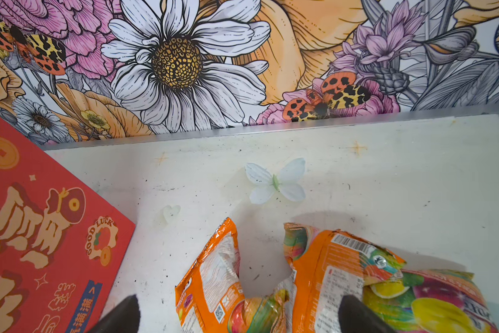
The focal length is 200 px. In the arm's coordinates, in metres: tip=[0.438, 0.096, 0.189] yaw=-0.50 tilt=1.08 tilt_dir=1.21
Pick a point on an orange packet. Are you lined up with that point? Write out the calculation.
Orange packet: at (233, 328)
Spot straight below the gripper: (265, 322)
Offset right in the picture ≈ -0.028 m
Offset up in the picture ≈ -0.004 m
Picture right, in the arm's axes = (cos(yaw), sin(yaw)) = (cos(-0.50), sin(-0.50)) = (0.878, -0.479)
Picture up, in the arm's axes = (-sin(yaw), cos(yaw)) = (0.479, 0.878)
Move = offset right × picture right + offset up × picture up = -0.028 × (0.878, -0.479) + (-0.004) × (0.479, 0.878) = (-0.027, 0.010) m
Target = tip + move = (0.438, 0.096) + (-0.027, 0.010) = (0.411, 0.106) m
Distance to move = √((-0.027)² + 0.010²) = 0.029 m
Lined up (within 0.02 m)? 0.029 ≥ 0.02, so no
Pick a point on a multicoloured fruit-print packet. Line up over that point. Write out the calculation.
Multicoloured fruit-print packet: at (430, 304)
Spot straight below the gripper: (265, 322)
Offset right in the picture ≈ 0.144 m
Offset up in the picture ≈ 0.012 m
Picture right, in the arm's axes = (cos(yaw), sin(yaw)) = (cos(-0.50), sin(-0.50)) = (0.878, -0.479)
Picture up, in the arm's axes = (-sin(yaw), cos(yaw)) = (0.479, 0.878)
Move = offset right × picture right + offset up × picture up = 0.144 × (0.878, -0.479) + 0.012 × (0.479, 0.878) = (0.132, -0.058) m
Target = tip + move = (0.438, 0.096) + (0.132, -0.058) = (0.570, 0.038) m
Distance to move = √(0.132² + (-0.058)²) = 0.144 m
Lined up already (within 0.02 m)? 0.144 ≥ 0.02, so no
